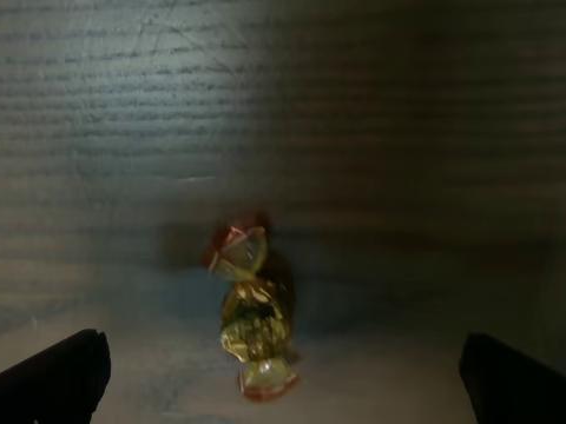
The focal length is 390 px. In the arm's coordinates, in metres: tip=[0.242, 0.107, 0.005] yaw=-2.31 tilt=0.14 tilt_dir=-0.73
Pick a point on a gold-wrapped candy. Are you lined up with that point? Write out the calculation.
Gold-wrapped candy: at (239, 258)
Where the gripper would land: (291, 308)
Offset right in the picture: about -0.015 m
Offset up in the picture: about 0.015 m
Picture right, in the arm's axes = (cos(yaw), sin(yaw)) = (cos(-2.31), sin(-2.31)) = (-0.674, -0.739)
Picture up, in the arm's axes = (-sin(yaw), cos(yaw)) = (0.739, -0.674)
Move = offset right * picture right + offset up * picture up = -0.015 * (-0.674, -0.739) + 0.015 * (0.739, -0.674) = (0.021, 0.001) m
New position = tip + move = (0.242, 0.107) + (0.021, 0.001) = (0.263, 0.108) m
Length of the move = sqrt(0.021^2 + 0.001^2) = 0.021 m
Lined up (within 0.02 m)? 0.021 >= 0.02, so no
